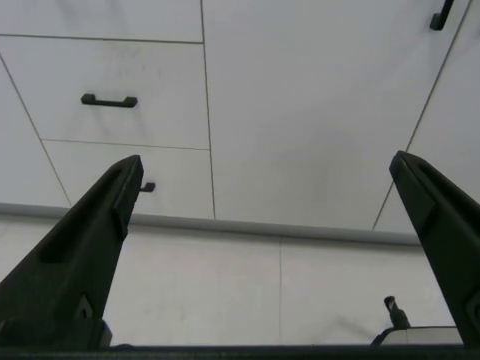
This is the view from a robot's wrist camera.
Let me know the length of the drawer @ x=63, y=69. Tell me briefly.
Tip to tip, the drawer @ x=63, y=69 measures about 36.9 centimeters.
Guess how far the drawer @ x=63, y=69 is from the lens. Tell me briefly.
The range from the camera to the drawer @ x=63, y=69 is 59.4 centimeters.
